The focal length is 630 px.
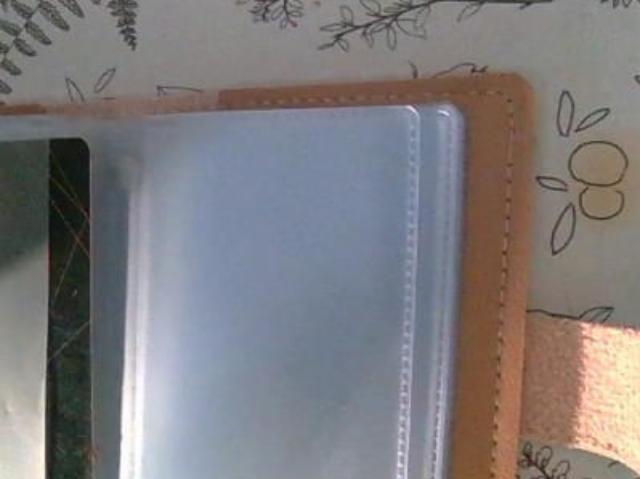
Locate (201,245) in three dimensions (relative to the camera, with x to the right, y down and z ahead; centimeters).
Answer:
(-2.3, 0.1, 11.9)

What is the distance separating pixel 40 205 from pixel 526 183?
94 millimetres

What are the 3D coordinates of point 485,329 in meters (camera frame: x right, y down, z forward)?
(0.029, 0.016, 0.112)

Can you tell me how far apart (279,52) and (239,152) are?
2.3 centimetres

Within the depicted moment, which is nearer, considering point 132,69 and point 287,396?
point 287,396

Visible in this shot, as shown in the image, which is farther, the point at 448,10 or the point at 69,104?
the point at 69,104

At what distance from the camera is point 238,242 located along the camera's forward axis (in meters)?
0.12

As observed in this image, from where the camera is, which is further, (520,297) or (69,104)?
(69,104)

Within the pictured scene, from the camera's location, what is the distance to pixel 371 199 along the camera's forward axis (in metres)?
0.11

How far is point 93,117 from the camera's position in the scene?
5.18 inches

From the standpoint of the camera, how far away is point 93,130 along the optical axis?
127 mm

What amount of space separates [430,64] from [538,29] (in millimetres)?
19

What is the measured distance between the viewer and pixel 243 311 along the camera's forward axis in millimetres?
117

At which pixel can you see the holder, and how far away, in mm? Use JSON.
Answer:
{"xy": [225, 332], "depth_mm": 117}

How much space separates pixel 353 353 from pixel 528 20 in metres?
0.07

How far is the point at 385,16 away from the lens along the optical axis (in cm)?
12.1

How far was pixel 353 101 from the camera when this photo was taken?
4.77 inches

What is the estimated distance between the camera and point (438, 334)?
0.358 feet
